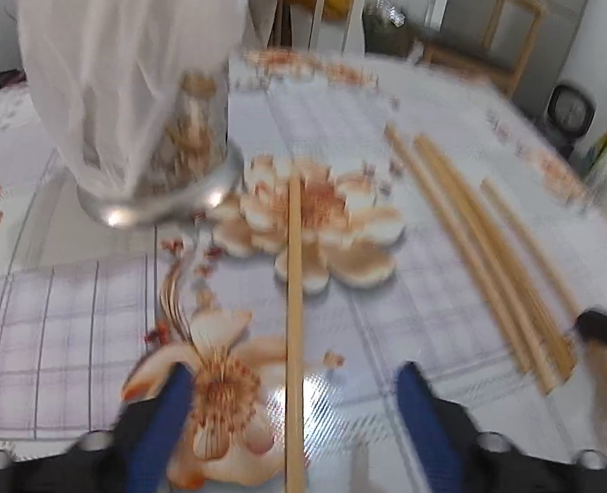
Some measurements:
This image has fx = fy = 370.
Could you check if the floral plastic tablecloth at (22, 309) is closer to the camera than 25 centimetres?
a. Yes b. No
a. Yes

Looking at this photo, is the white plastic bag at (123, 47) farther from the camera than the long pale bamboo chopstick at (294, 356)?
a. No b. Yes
a. No

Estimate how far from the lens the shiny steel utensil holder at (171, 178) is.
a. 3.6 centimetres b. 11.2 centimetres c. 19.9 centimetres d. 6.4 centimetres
c. 19.9 centimetres

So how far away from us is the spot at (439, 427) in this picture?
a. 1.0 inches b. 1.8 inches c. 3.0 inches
c. 3.0 inches

